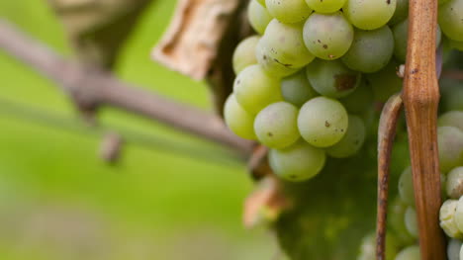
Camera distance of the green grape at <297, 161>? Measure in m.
~0.247 metres
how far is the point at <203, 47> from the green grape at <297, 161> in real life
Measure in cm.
~5.4 centimetres
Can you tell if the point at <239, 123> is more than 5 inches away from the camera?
yes
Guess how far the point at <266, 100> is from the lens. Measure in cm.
~24.6 centimetres
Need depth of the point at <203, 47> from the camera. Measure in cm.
~28.2 centimetres
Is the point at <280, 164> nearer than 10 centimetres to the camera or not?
no
